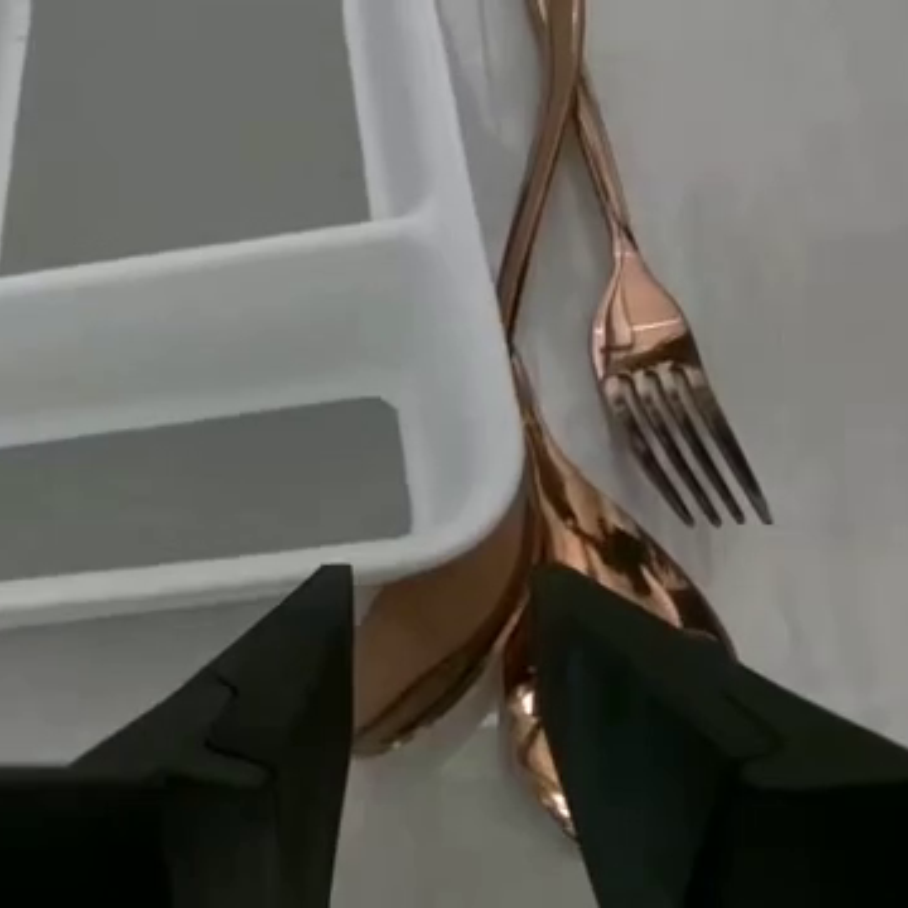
the fork at (x=654, y=387) distance from fingertips: 0.088 m.
